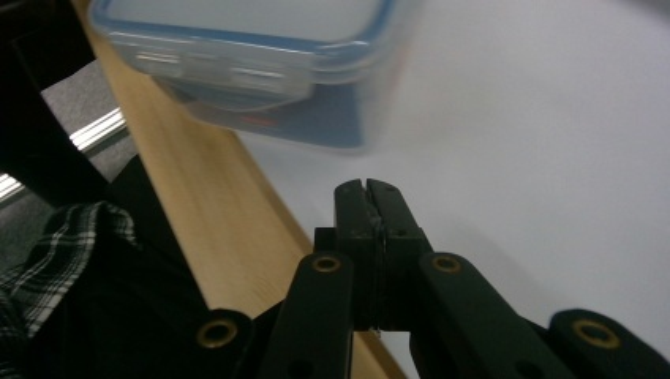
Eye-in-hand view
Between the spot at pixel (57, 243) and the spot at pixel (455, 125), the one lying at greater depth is the spot at pixel (57, 243).
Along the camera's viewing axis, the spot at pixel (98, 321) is 9.1 in out.
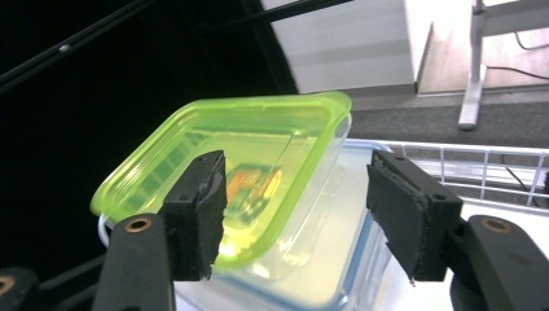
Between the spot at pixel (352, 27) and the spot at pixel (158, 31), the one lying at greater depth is the spot at pixel (352, 27).
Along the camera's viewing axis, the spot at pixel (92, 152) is 42.3 in out.
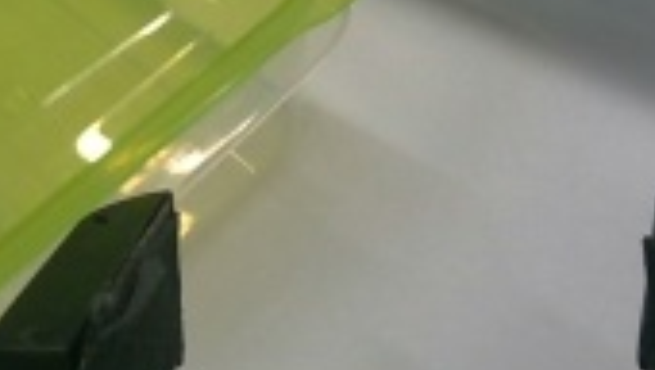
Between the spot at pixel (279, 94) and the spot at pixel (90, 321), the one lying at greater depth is the spot at pixel (279, 94).
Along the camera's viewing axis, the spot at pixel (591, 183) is 6.8 in out.
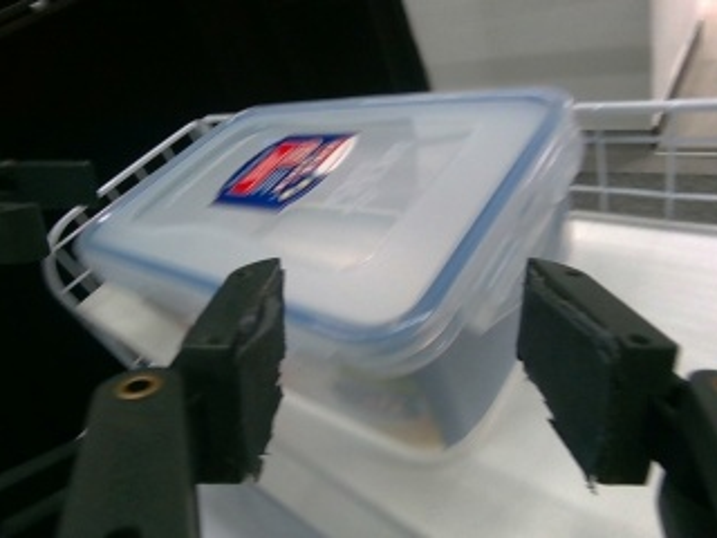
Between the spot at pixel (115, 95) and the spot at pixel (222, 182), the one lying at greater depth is the spot at pixel (115, 95).
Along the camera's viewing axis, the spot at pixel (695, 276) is 6.8 in out.
